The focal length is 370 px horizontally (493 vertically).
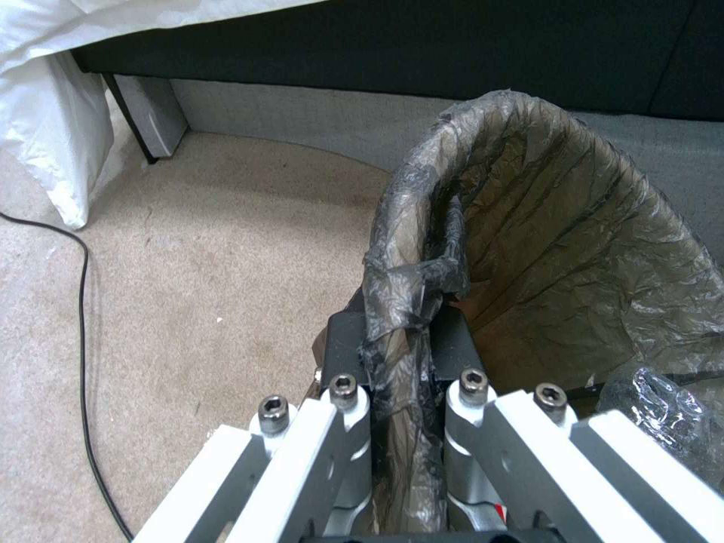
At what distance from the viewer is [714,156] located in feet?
1.677

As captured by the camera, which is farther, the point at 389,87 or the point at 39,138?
the point at 39,138

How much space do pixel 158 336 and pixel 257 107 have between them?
40.3 centimetres

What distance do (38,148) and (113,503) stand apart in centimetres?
53.6

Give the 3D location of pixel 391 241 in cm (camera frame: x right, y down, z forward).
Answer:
(1.0, -0.8, 11.8)

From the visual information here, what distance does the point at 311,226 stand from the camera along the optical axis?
0.711 meters

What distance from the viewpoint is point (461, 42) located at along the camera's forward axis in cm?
49.9

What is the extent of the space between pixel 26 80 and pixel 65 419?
0.448 metres

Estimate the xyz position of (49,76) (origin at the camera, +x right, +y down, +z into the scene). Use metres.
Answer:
(-0.555, -0.266, 0.646)

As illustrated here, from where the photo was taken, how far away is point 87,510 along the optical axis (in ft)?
1.642

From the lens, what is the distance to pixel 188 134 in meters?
0.885

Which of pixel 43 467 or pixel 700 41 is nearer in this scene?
pixel 700 41

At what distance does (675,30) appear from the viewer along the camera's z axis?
43.0 cm

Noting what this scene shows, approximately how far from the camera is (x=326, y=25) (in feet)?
1.730

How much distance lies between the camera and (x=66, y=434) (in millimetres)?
557

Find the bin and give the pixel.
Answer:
(574,249)

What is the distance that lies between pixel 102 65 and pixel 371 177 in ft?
1.785

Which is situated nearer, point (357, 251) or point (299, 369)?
point (299, 369)
